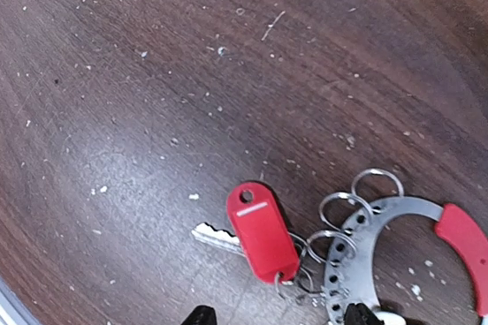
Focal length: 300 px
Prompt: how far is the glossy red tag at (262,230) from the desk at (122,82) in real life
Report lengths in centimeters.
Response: Approx. 10.0 cm.

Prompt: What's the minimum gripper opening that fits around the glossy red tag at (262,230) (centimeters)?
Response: Approx. 2.2 cm.

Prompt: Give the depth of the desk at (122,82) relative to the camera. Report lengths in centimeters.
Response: Approx. 13.4 cm.

